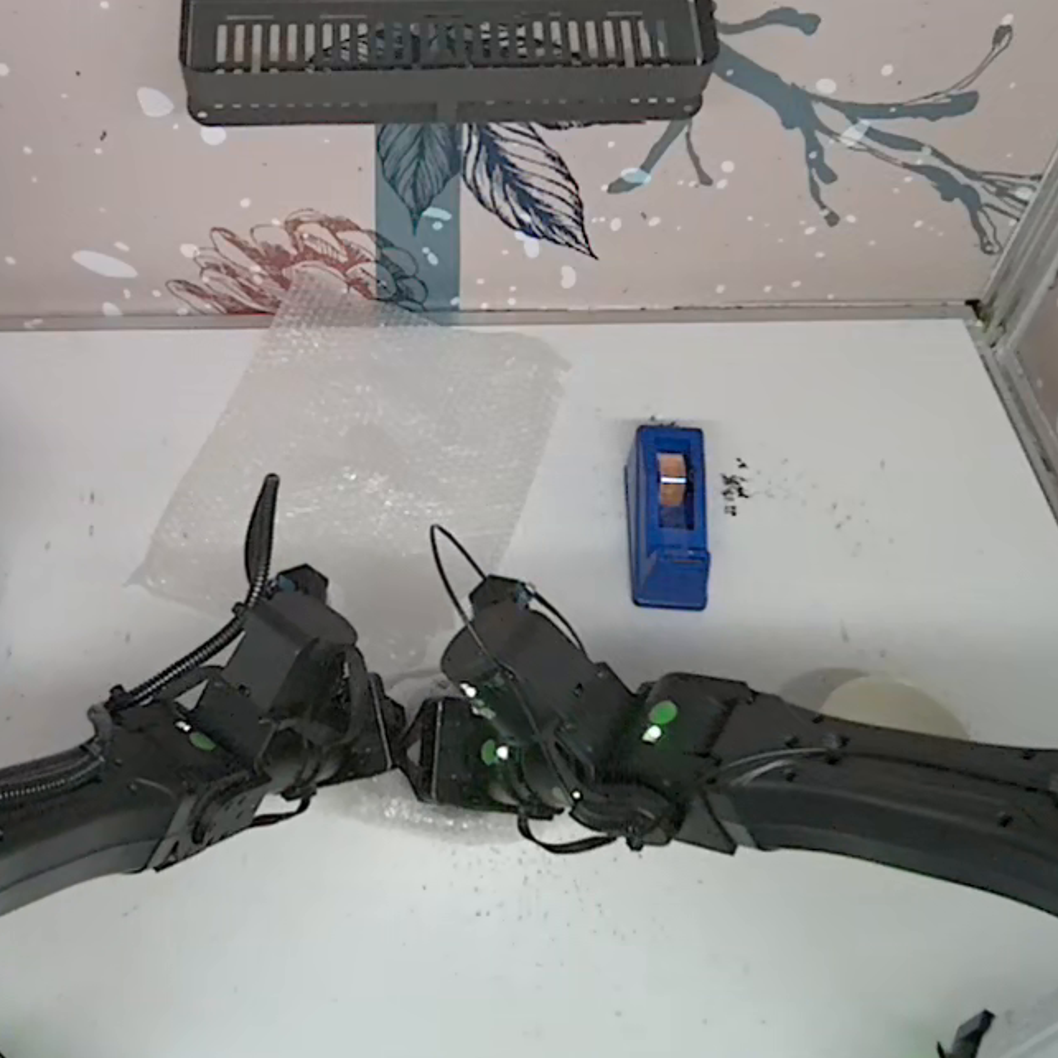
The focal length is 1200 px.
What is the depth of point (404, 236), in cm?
121.2
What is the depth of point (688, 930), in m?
0.854
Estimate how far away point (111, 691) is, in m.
0.698
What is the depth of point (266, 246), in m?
1.227
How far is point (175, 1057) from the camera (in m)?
0.812
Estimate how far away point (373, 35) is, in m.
1.082
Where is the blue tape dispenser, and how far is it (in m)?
(664, 470), 1.025 m
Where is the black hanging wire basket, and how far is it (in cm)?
(310, 43), 108.6 cm
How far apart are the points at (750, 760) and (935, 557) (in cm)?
57.7
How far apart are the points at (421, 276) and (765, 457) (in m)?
0.388
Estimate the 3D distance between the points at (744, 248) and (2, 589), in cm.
79.5
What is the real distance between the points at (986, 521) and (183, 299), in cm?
80.5
